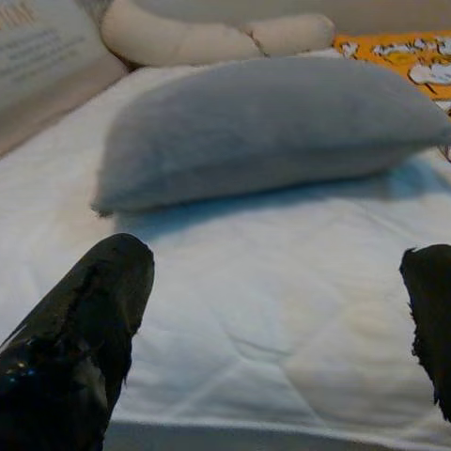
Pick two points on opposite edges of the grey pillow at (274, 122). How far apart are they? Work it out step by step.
Physical span ~ 35.0 cm
Edge pixels: (106, 149), (427, 99)
Span in pixels = sqrt((427 - 106)**2 + (149 - 99)**2) = 325 px
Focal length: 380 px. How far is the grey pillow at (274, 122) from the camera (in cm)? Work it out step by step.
Depth = focal length * physical span / span in pixels = 380 * 35.0 / 325 = 40.9 cm
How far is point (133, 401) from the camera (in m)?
0.333
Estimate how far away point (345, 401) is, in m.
0.318
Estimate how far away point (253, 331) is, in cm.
33.8
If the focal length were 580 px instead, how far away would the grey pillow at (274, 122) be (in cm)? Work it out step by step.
Depth = focal length * physical span / span in pixels = 580 * 35.0 / 325 = 62.5 cm
